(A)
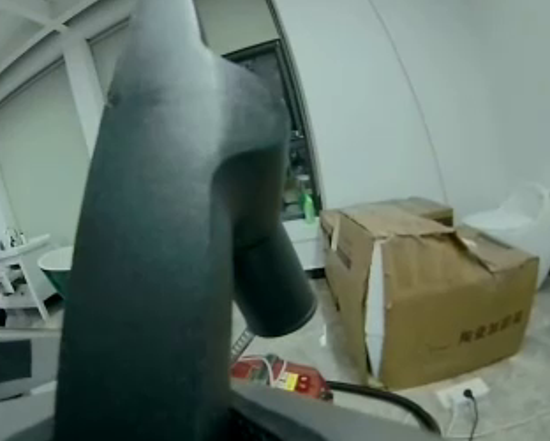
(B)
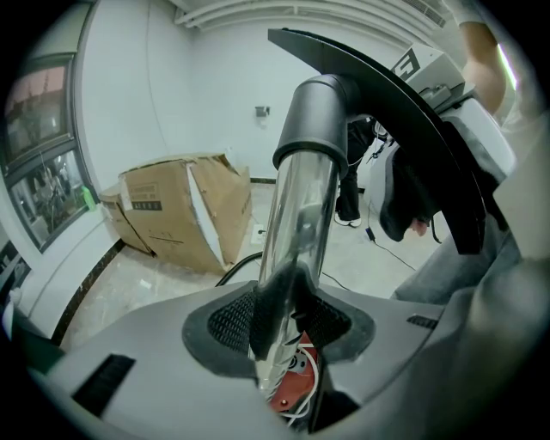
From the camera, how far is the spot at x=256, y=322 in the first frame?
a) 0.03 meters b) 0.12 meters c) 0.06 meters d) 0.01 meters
b

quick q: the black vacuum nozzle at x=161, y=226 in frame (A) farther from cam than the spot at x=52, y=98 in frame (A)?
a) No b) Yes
a

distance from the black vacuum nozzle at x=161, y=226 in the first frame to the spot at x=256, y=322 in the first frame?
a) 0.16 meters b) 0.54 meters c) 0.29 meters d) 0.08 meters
d

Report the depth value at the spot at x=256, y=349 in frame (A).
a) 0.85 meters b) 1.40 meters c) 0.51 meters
b

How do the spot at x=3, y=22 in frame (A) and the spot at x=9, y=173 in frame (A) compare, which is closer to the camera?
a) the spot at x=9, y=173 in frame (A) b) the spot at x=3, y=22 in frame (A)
b

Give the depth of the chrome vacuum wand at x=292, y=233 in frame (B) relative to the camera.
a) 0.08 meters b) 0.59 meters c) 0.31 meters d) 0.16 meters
a

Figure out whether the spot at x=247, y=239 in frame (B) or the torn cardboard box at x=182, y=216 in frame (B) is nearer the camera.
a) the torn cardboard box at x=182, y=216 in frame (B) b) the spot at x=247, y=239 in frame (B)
a

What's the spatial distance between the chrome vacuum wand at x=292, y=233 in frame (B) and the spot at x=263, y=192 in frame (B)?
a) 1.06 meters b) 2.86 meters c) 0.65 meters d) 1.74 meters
d

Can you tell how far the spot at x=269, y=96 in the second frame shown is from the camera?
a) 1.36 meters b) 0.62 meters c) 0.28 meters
a

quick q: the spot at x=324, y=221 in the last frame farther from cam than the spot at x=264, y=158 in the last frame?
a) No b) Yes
a

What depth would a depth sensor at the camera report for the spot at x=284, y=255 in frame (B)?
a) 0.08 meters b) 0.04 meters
a

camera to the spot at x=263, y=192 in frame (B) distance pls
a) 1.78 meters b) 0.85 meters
a

